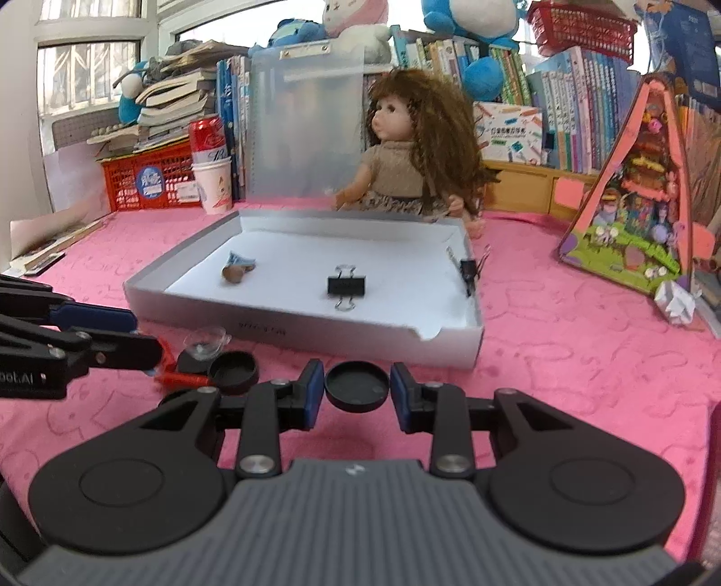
how far is the round black lid at pixel column 356, row 386 from pixel column 632, row 208 in real life
Report lengths in cm. Leave out the unit. Answer: 36.4
depth from camera for pixel column 484, row 419
Report lengths in cm. Leave out the unit. Answer: 8.6
Are the camera and the round black lid at pixel column 356, row 386 less than 7 cm apart? Answer: no
is pixel column 116, row 173 more distant from the lens than pixel column 150, row 247 Answer: yes
Estimate the distance between the camera and pixel column 435, row 174. Report lengths in cm. Leave out the unit. Answer: 41.6
What depth would a depth sensor at the camera report for pixel column 211, row 242? Report lengths in cm. Leave out the unit. Answer: 39.1
Could you tell me how far apart pixel column 211, row 242 and pixel column 484, row 419 really are? Report lengths in cm. Leave out the unit. Answer: 38.6
Looking at this photo, would you say pixel column 632, row 208 is nearer to the camera than pixel column 356, row 26? Answer: yes
